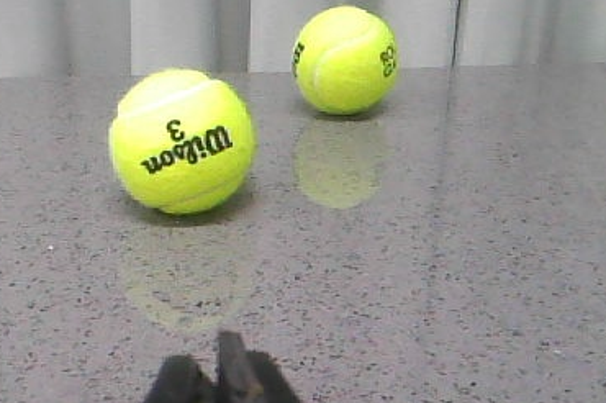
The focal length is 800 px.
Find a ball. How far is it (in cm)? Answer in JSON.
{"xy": [184, 141], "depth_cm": 36.6}
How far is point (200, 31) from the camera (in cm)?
65.2
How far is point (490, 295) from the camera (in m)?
0.314
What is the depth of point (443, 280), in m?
0.327
